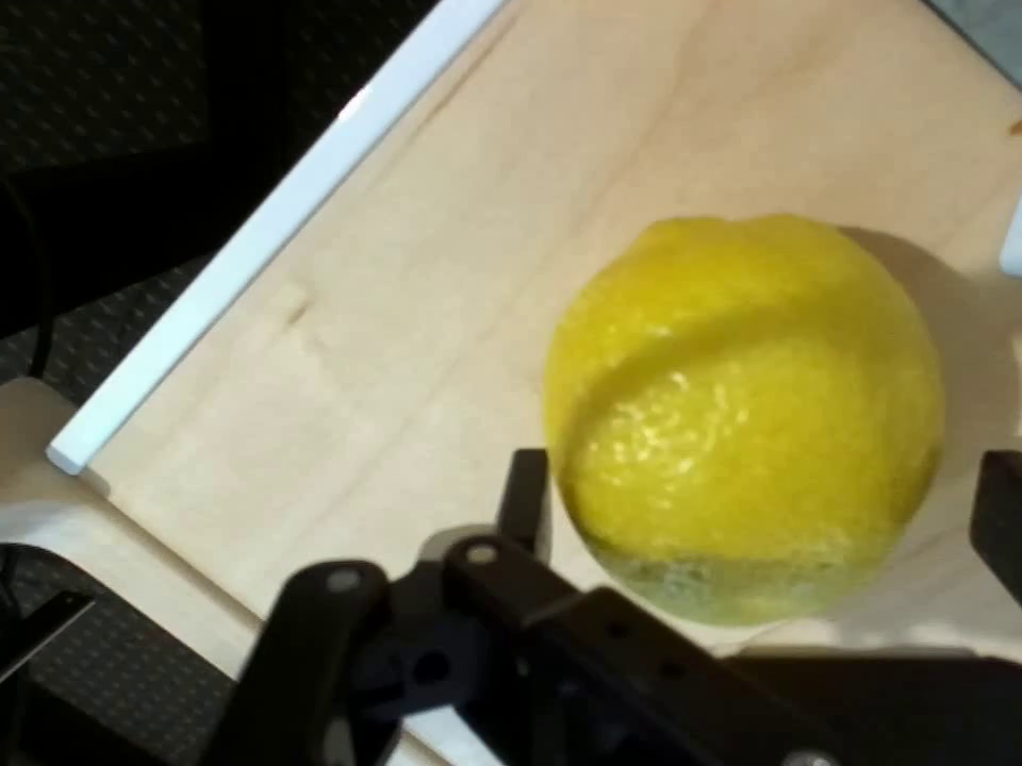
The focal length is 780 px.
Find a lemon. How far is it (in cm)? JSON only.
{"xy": [742, 395], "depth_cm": 11.4}
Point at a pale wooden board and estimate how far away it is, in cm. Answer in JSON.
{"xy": [320, 439], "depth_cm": 17.5}
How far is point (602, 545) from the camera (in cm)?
12.6
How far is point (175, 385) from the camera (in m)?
0.171
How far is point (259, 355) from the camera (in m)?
0.168
